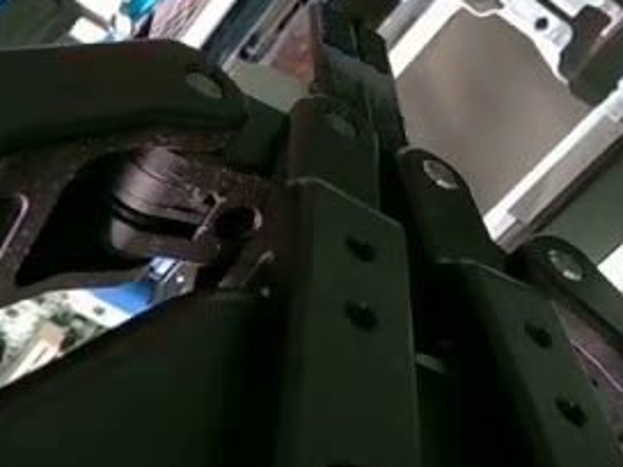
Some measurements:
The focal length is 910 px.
Q: Give me the range from the camera to the surface at (127, 422).
A: roughly 7.3 cm
Q: If I'm looking through this camera, how far away is the surface at (514, 97)?
A: roughly 27.1 cm
Q: depth from camera for the surface at (330, 179)
A: roughly 11.1 cm
Q: Which one's nearer, the surface at (10, 40) or the surface at (122, 209)?
A: the surface at (122, 209)
